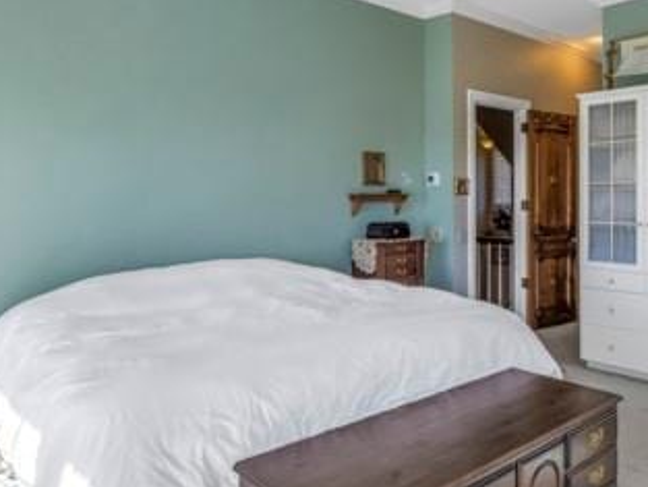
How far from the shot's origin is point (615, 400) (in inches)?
79.1

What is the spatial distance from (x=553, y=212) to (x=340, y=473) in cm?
464

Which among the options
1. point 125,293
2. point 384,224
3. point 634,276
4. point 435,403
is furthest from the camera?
point 384,224

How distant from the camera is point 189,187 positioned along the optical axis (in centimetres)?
385

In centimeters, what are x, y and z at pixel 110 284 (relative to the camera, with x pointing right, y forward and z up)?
(-97, 310, -20)

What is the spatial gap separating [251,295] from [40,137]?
138 centimetres

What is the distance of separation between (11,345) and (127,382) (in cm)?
111

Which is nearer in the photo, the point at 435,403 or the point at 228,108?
the point at 435,403

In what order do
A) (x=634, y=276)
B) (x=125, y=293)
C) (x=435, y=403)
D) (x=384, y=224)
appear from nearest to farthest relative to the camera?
(x=435, y=403)
(x=125, y=293)
(x=634, y=276)
(x=384, y=224)

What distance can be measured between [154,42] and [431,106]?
223 cm

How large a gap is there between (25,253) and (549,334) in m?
4.19

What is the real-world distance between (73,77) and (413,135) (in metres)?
2.49

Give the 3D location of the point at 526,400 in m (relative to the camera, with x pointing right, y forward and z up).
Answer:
(0.74, 2.02, -0.57)

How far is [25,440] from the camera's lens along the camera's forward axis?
2.09 metres

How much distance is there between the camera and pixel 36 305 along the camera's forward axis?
3010mm

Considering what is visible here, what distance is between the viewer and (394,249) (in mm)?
4439

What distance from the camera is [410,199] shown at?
16.0ft

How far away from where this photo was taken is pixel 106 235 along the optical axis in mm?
3601

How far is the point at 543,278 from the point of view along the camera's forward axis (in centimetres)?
547

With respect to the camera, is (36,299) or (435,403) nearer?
(435,403)

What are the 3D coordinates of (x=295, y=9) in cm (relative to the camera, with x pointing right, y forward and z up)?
(-17, 421, 164)

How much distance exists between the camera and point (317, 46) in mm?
4326

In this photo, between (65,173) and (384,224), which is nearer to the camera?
(65,173)
